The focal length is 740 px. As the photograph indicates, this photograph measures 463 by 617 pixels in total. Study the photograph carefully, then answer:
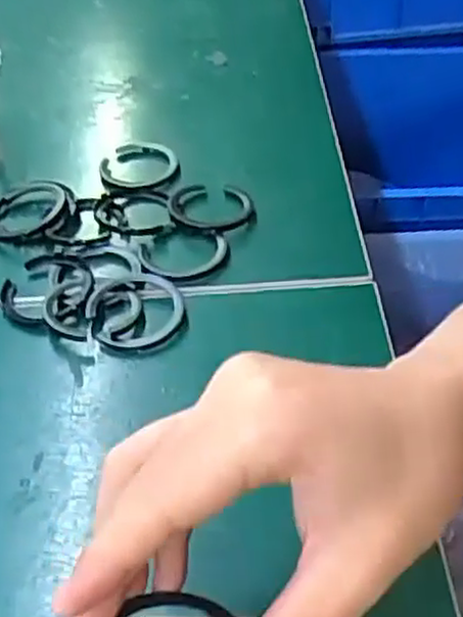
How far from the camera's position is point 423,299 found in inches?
35.59

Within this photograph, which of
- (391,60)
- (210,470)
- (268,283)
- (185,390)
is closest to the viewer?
(210,470)

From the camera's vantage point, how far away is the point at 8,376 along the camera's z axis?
0.374 meters

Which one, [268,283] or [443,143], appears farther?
[443,143]

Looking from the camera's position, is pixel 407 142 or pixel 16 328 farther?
pixel 407 142

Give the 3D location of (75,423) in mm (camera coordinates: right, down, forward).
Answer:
(-73, 55, 348)

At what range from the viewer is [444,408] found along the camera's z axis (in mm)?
226

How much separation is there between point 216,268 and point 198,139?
5.35 inches

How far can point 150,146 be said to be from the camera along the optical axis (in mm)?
512

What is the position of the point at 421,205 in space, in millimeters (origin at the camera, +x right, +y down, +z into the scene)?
(245, -129, 961)

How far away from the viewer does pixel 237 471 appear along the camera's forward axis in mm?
195

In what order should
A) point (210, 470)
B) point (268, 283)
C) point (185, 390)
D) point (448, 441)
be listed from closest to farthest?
1. point (210, 470)
2. point (448, 441)
3. point (185, 390)
4. point (268, 283)

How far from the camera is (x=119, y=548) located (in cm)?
19.3

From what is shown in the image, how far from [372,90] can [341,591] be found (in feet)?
3.791

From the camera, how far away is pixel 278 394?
0.201 meters

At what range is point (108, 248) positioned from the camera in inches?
17.36

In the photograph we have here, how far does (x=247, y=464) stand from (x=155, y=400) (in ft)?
0.558

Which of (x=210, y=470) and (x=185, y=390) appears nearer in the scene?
(x=210, y=470)

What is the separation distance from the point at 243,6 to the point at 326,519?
56.9cm

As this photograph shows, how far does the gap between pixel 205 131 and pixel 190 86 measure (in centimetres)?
5.9

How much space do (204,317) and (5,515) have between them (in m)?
0.147

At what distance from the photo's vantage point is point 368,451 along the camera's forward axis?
204mm

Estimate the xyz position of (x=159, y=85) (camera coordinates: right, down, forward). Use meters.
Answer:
(-0.053, -0.165, 0.583)
